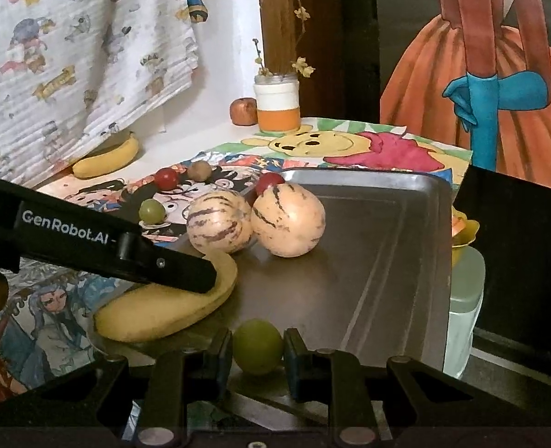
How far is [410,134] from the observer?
0.56 metres

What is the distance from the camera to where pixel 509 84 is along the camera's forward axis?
57.6 centimetres

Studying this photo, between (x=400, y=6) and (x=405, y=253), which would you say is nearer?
(x=405, y=253)

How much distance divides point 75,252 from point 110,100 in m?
0.48

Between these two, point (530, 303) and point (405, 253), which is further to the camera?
point (530, 303)

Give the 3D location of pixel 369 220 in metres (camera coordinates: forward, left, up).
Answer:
(0.288, -0.080, 0.004)

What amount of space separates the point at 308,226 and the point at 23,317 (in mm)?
216

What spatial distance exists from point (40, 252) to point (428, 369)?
0.12 meters

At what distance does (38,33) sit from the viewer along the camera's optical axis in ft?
1.11

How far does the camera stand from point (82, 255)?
0.10m

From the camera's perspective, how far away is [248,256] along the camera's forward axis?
0.26 m

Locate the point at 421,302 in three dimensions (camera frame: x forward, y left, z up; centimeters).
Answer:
(18.6, -8.6, -4.4)

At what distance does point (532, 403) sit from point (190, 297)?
1.03m

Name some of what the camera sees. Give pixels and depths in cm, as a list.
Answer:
- green grape (257, 346): 13.6 cm

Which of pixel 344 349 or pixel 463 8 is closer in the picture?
pixel 344 349

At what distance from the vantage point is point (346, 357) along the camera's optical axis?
9.2 centimetres

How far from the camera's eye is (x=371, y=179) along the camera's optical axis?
35.7 cm

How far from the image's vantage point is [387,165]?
1.371 feet
